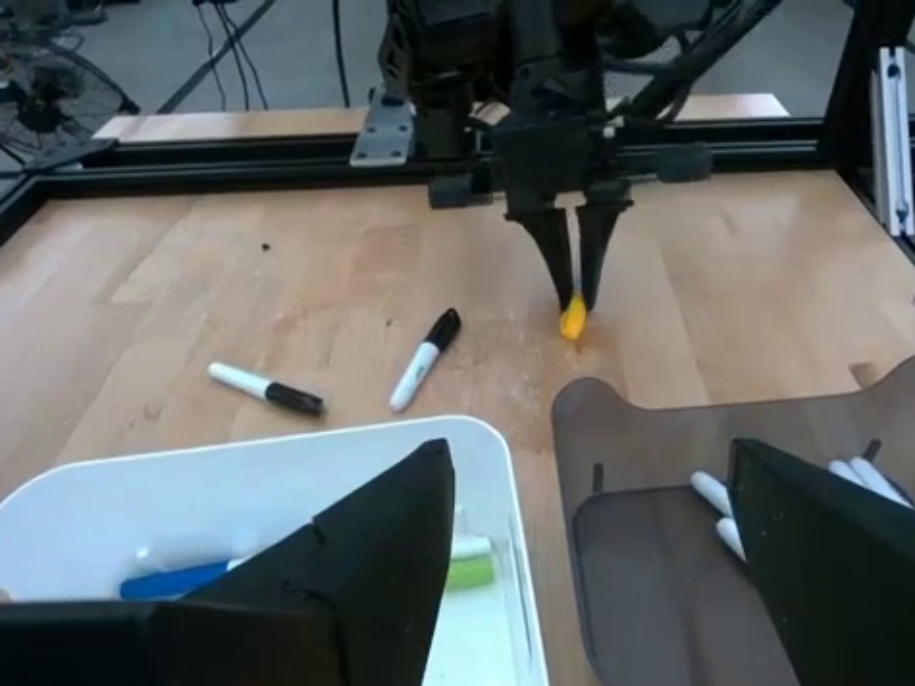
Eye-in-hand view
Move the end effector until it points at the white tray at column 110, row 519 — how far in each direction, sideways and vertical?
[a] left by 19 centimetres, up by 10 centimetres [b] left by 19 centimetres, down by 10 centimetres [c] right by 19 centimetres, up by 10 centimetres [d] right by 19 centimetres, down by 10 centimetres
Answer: b
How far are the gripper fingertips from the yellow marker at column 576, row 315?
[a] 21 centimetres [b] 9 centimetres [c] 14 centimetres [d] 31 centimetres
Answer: d
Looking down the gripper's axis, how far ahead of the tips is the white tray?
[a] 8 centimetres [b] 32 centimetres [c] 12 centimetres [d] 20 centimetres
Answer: c
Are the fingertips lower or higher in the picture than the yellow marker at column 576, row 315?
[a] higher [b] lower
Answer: b
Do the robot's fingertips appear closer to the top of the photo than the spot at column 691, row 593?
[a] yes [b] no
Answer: a
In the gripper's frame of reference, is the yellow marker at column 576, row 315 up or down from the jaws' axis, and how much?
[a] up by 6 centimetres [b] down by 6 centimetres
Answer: b
